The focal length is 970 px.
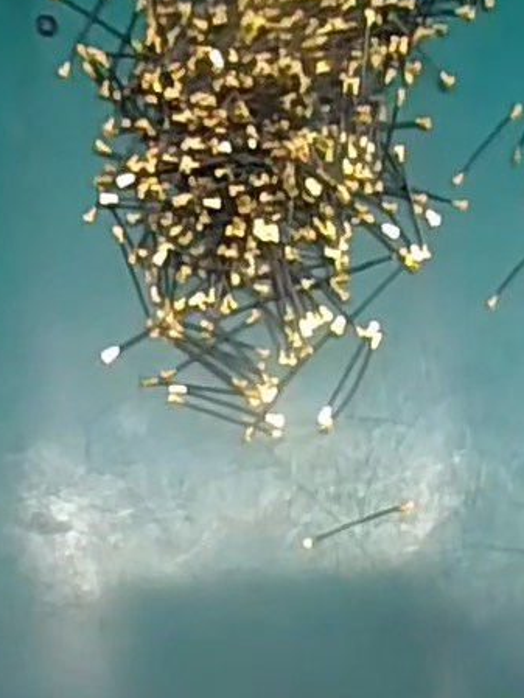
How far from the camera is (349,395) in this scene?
0.753ft

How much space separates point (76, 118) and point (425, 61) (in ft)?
0.28

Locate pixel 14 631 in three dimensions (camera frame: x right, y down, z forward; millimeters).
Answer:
(-55, 63, 216)

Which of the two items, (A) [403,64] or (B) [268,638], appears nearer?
(B) [268,638]

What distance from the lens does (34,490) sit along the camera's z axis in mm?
222

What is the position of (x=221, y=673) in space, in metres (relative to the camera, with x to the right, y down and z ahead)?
(-0.010, 0.074, 0.216)

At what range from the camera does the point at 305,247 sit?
0.24 metres

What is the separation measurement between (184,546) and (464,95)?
12.9 centimetres

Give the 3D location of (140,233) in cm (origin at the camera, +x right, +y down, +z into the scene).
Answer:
(-2.7, -2.6, 23.5)

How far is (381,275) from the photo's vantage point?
23.6 centimetres

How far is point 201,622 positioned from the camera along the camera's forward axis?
218 millimetres

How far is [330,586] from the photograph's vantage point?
220 millimetres

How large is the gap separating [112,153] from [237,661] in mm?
121

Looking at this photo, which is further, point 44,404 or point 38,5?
point 38,5

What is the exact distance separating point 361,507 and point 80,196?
0.10 m

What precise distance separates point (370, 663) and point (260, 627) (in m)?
0.03

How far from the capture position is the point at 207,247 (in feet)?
0.76

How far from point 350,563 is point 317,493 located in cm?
1.8

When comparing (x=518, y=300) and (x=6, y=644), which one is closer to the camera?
(x=6, y=644)

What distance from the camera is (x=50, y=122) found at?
0.24m

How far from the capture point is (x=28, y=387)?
0.23 metres
